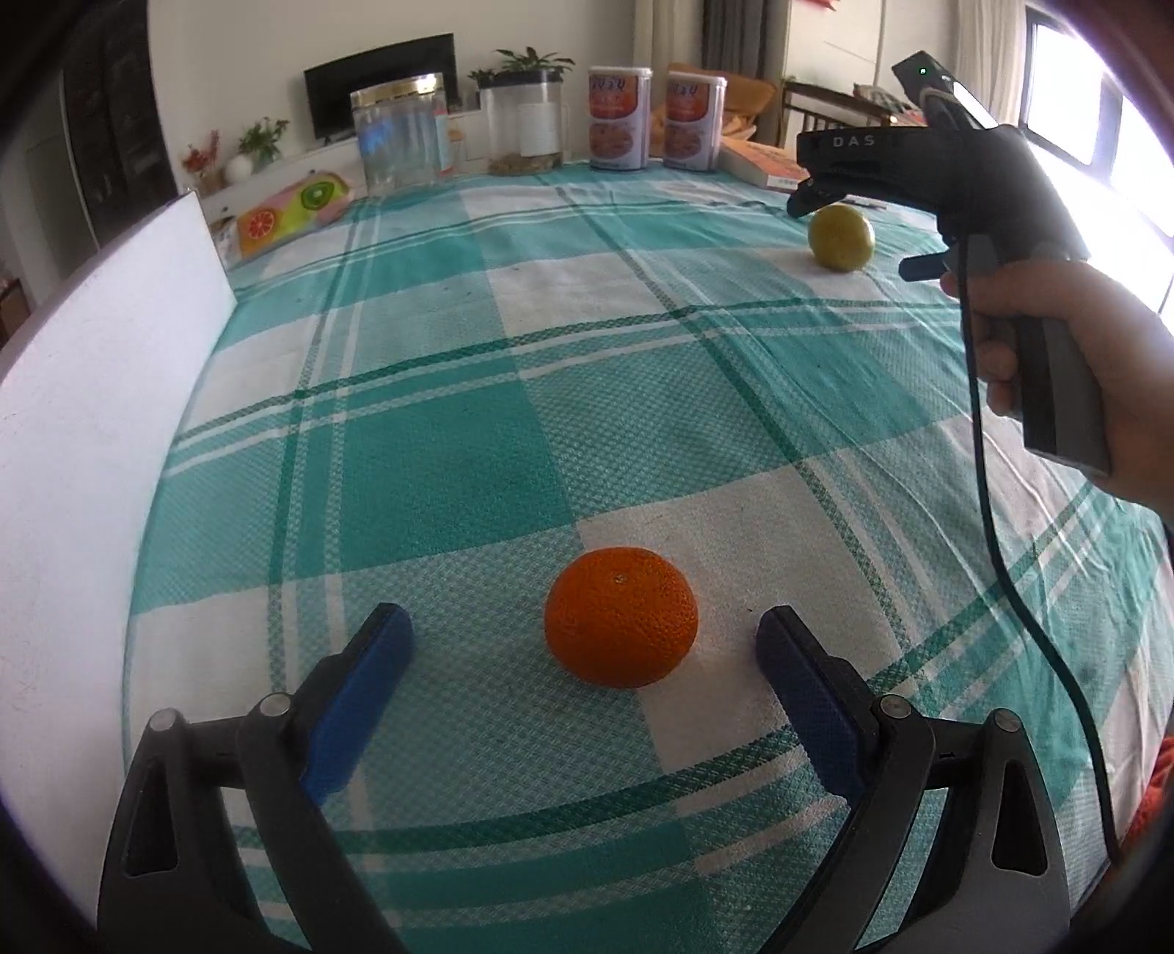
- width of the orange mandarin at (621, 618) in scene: 3 cm
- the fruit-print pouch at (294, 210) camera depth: 30 cm
